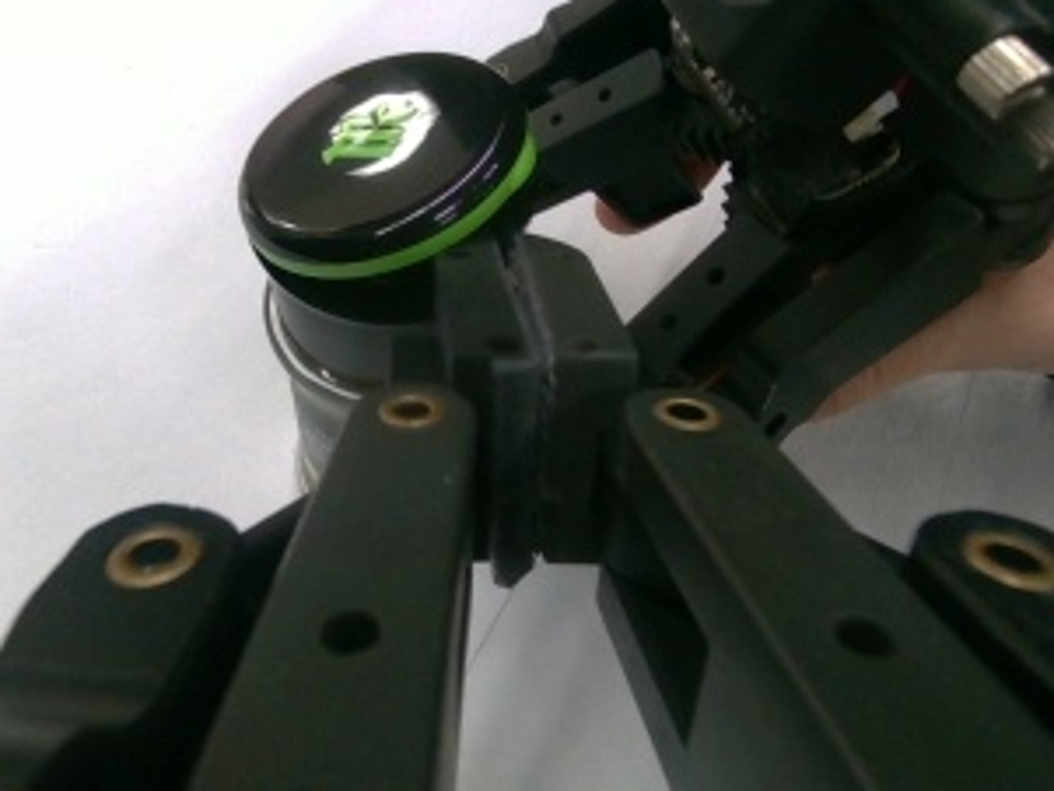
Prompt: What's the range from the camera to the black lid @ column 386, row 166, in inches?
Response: About 4.1 inches

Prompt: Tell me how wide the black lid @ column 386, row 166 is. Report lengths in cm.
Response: About 4.1 centimetres

